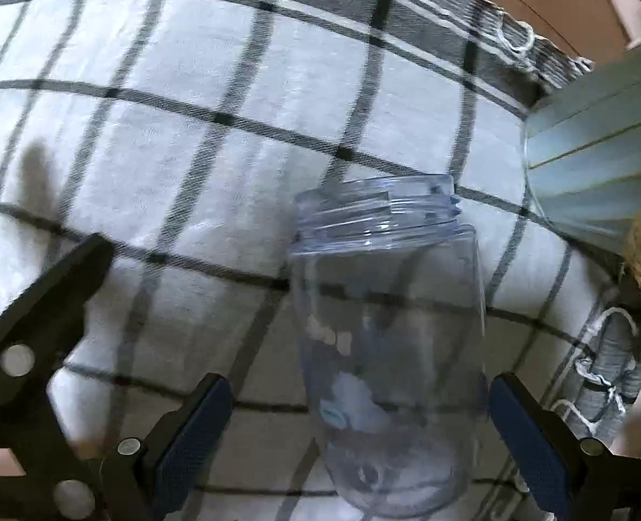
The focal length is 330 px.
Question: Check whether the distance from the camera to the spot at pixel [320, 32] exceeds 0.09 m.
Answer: yes

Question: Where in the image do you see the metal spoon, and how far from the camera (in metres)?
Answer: not in view

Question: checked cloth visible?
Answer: yes

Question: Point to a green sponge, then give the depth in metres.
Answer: not in this picture

